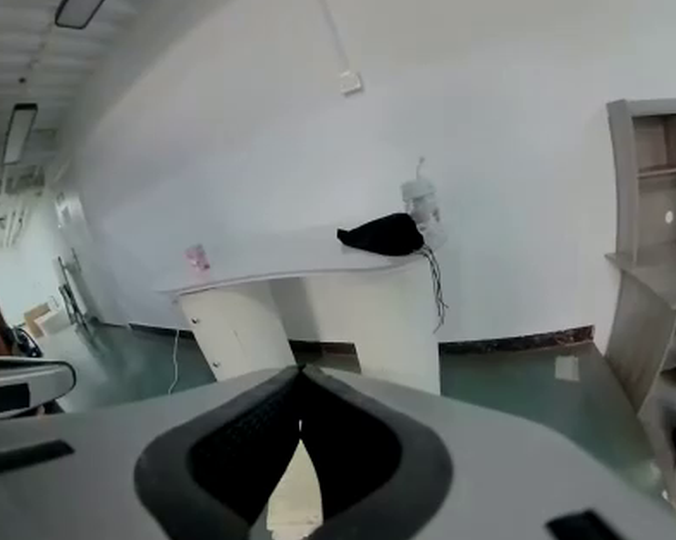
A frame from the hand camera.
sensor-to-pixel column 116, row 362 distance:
171.1 cm.
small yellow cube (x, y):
Not in view.
